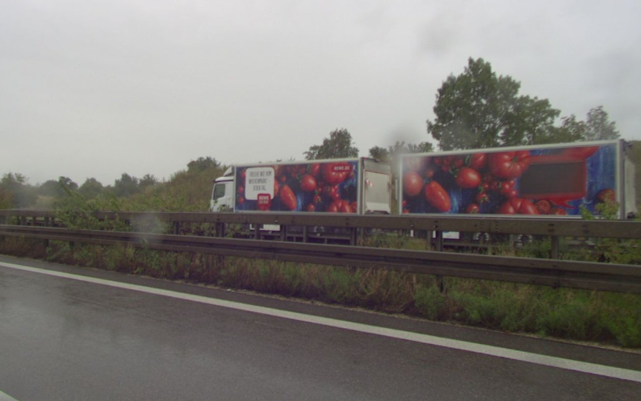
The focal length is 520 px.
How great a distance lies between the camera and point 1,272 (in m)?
10.2

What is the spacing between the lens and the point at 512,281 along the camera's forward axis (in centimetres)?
648

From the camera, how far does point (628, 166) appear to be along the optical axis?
17.4 meters

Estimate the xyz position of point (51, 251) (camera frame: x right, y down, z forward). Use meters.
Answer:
(-7.28, 1.35, 13.22)

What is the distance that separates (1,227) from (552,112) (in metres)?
55.4

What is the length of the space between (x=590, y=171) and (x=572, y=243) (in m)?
10.8

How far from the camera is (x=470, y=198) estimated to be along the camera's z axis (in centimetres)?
1994

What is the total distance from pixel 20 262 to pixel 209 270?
5.84m

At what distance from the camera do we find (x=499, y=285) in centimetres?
755

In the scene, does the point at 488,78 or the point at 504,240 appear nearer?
the point at 504,240

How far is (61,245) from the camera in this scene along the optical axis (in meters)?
13.0

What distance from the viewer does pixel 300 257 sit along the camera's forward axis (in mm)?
8067

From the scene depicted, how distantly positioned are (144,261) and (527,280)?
766 cm

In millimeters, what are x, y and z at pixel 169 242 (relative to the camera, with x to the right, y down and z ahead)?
(-2931, 791, 9738)

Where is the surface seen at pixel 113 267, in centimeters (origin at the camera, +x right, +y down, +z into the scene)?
(-418, 132, 1003)

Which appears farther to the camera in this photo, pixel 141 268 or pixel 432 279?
pixel 141 268

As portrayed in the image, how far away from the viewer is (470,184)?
20.0 metres

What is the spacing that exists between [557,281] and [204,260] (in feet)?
19.6

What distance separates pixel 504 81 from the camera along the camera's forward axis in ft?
169

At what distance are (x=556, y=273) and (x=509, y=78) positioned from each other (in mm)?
50413

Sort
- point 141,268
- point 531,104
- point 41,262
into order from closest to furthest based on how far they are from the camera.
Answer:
point 141,268 < point 41,262 < point 531,104

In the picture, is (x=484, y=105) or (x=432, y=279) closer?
(x=432, y=279)

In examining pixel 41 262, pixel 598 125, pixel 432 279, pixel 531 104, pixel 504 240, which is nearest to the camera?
pixel 432 279
